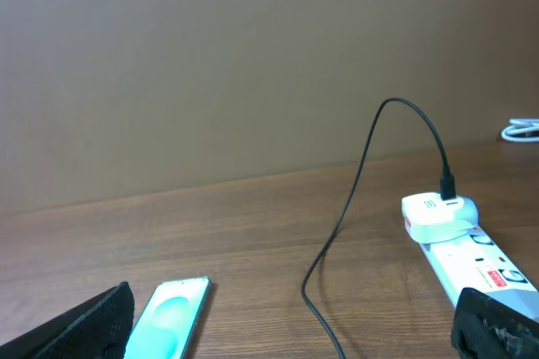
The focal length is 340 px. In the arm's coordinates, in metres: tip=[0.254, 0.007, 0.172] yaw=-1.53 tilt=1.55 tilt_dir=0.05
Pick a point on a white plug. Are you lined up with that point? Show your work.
White plug: pixel (440, 221)
Where the gripper would land if lowered vertically: below the image
Offset right in the image ≈ 0.122 m
Offset up in the image ≈ 0.212 m
Image right, in the arm's axes = (cos(yaw), sin(yaw)) = (cos(-1.53), sin(-1.53)) = (0.041, -0.999)
Image up, in the arm's axes = (-sin(yaw), cos(yaw)) = (0.999, 0.041)
Move = offset right · image right + offset up · image up = 0.122 · (0.041, -0.999) + 0.212 · (0.999, 0.041) = (0.217, -0.113) m
New position = tip + move = (0.254, 0.007) + (0.217, -0.113) = (0.471, -0.106) m
Length of the move = √(0.217² + (-0.113)²) = 0.245 m
Lined up (within 0.02 m)? 0.245 ≥ 0.02, so no
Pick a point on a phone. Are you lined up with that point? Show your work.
Phone: pixel (163, 332)
Where the gripper would land if lowered vertically: below the image
Offset right in the image ≈ -0.167 m
Offset up in the image ≈ 0.161 m
Image right, in the arm's axes = (cos(yaw), sin(yaw)) = (cos(-1.53), sin(-1.53)) = (0.041, -0.999)
Image up, in the arm's axes = (-sin(yaw), cos(yaw)) = (0.999, 0.041)
Move = offset right · image right + offset up · image up = -0.167 · (0.041, -0.999) + 0.161 · (0.999, 0.041) = (0.154, 0.173) m
New position = tip + move = (0.254, 0.007) + (0.154, 0.173) = (0.408, 0.180) m
Length of the move = √(0.154² + 0.173²) = 0.232 m
Lined up (within 0.02 m)? 0.232 ≥ 0.02, so no
